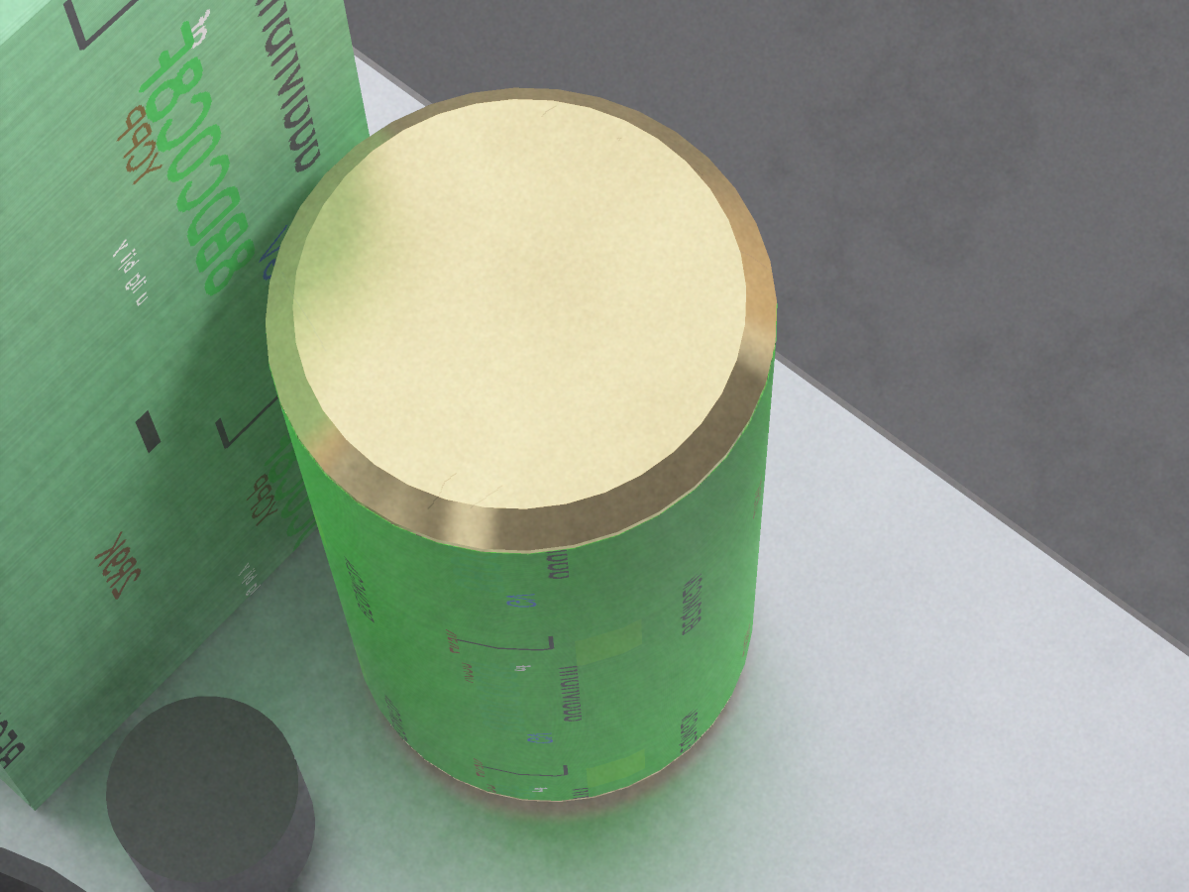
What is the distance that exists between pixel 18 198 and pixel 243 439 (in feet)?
0.34

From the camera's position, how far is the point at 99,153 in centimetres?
34.7

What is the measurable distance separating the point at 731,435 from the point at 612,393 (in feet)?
0.05

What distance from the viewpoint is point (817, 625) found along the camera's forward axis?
481mm

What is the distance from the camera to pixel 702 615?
16.29 inches

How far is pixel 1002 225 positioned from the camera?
4.026ft

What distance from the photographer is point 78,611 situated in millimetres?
432

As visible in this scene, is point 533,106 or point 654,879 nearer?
point 533,106

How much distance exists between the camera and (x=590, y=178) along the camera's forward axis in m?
0.38

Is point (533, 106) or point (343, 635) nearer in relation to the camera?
point (533, 106)

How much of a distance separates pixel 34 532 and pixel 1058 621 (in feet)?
0.57

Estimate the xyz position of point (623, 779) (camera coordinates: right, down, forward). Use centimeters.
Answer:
(0.5, 5.3, 46.2)

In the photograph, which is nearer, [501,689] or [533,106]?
[533,106]

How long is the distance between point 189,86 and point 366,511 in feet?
0.19

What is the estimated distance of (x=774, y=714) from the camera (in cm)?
47.6

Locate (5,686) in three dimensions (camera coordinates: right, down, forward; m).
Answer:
(-0.087, 0.035, 0.429)

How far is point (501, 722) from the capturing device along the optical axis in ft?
1.41
